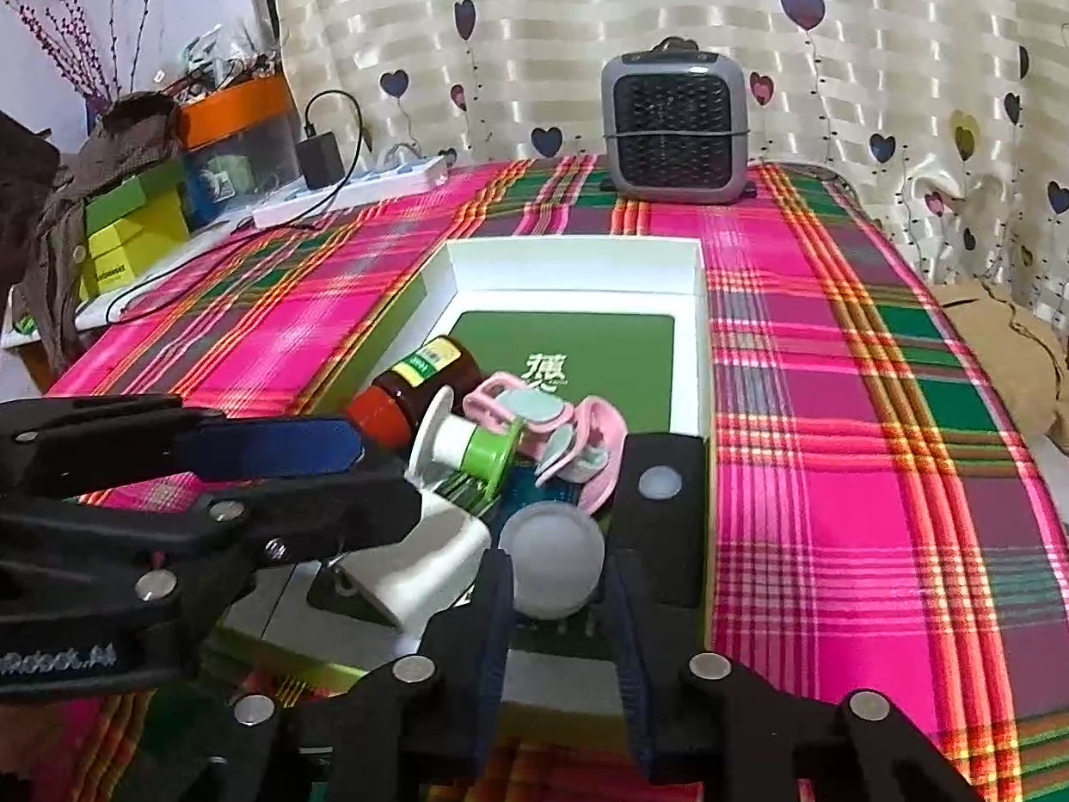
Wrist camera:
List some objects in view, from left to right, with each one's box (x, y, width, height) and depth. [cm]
1. yellow box: [80, 189, 108, 112], 53.3 cm
2. clear bin with orange lid: [179, 74, 120, 139], 65.9 cm
3. green and white box: [217, 237, 497, 507], 27.1 cm
4. white power strip: [252, 156, 197, 72], 54.4 cm
5. black power adapter: [296, 123, 49, 67], 53.5 cm
6. brown glass bottle: [344, 336, 138, 115], 19.6 cm
7. pink plastic clip: [462, 372, 112, 66], 19.3 cm
8. gray portable heater: [602, 37, 145, 167], 35.3 cm

